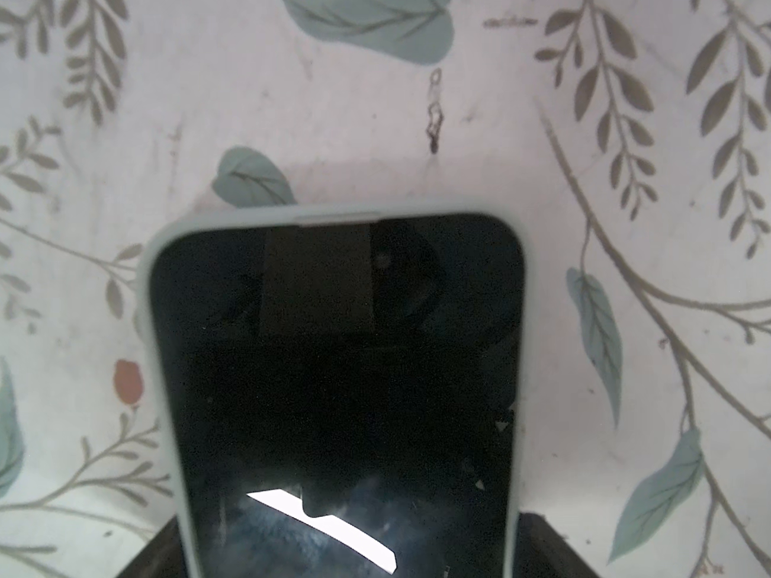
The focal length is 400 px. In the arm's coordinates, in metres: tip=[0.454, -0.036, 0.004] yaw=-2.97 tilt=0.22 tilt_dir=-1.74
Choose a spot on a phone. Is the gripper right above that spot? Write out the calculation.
Phone: at (339, 390)
Where the gripper would land: (361, 534)
Offset right in the image: about -0.005 m
Offset up in the image: about 0.039 m
Image right, in the arm's axes = (cos(yaw), sin(yaw)) = (cos(-2.97), sin(-2.97)) = (-0.985, -0.171)
Image up, in the arm's axes = (-sin(yaw), cos(yaw)) = (0.171, -0.985)
Move = offset right * image right + offset up * image up = -0.005 * (-0.985, -0.171) + 0.039 * (0.171, -0.985) = (0.012, -0.038) m
Target = tip + move = (0.454, -0.036) + (0.012, -0.038) = (0.466, -0.074) m
Distance to move = sqrt(0.012^2 + (-0.038)^2) = 0.040 m
Lined up (within 0.02 m)? 0.040 >= 0.02, so no
